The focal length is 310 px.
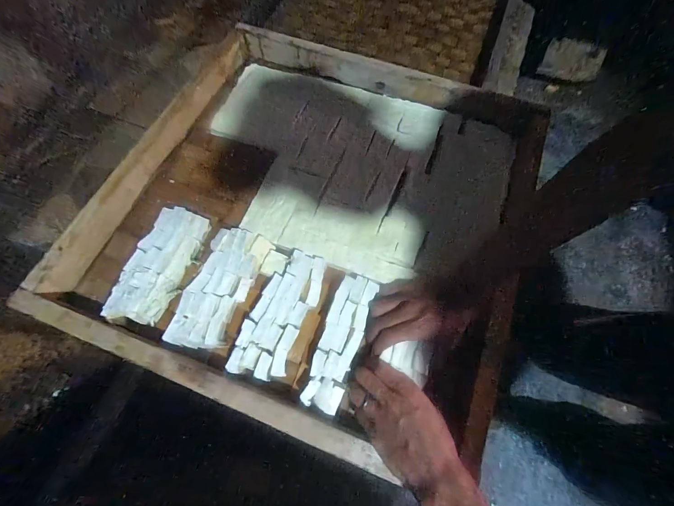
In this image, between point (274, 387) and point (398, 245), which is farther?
point (398, 245)

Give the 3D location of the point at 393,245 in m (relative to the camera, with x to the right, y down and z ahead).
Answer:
(0.085, -0.012, 0.462)

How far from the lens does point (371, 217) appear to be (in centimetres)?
48.1

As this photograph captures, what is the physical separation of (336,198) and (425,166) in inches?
6.60

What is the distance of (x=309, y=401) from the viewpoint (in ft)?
1.24

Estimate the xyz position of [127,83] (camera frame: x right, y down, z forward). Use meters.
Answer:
(-0.497, -0.403, 0.738)

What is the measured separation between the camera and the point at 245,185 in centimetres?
53.7

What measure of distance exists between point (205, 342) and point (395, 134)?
446 millimetres

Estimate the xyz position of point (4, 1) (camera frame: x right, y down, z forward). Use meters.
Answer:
(-0.630, -0.478, 0.590)

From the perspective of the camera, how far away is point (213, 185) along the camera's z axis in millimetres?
535

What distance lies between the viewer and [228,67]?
0.62m

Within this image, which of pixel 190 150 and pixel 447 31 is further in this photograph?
pixel 447 31

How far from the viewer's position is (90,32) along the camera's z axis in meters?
0.68

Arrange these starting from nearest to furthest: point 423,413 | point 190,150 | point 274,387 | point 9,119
point 423,413 → point 274,387 → point 190,150 → point 9,119

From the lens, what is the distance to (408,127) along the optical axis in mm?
553

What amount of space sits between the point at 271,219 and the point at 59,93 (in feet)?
2.05

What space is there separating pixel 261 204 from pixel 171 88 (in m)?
0.50

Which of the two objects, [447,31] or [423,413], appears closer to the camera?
[423,413]

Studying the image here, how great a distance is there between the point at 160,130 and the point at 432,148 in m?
0.47

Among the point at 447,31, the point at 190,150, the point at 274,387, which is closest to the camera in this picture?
the point at 274,387

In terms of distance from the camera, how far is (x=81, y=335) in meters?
0.38

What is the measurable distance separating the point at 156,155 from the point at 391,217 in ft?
1.33

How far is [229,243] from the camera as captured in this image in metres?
0.45
